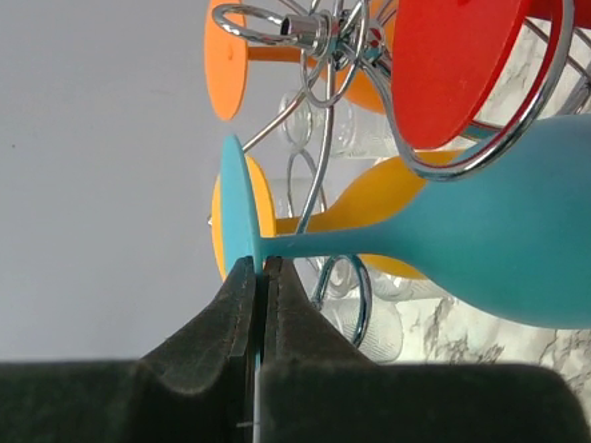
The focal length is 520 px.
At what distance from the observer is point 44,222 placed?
720 mm

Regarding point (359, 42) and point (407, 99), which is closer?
point (407, 99)

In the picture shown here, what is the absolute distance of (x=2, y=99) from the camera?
1.904 ft

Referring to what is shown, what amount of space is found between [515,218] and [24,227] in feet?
2.342

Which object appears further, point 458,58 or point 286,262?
point 286,262

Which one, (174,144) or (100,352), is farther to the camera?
(100,352)

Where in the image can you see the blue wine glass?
(566, 247)

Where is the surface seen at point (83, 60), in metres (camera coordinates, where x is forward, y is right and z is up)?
(0.573, -0.237, 0.179)

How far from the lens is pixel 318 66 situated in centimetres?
22.3

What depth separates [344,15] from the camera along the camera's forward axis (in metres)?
0.206

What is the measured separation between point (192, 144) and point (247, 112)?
0.086 meters

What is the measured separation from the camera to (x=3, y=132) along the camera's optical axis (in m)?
0.609

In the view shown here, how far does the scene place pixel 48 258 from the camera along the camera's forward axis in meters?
0.769

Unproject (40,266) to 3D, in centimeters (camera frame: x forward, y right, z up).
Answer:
(77.8, -38.1, -6.7)

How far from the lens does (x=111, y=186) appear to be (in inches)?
27.88

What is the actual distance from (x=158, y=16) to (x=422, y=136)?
51.7cm

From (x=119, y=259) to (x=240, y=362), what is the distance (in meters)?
0.782

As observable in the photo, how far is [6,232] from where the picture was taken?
2.342 feet
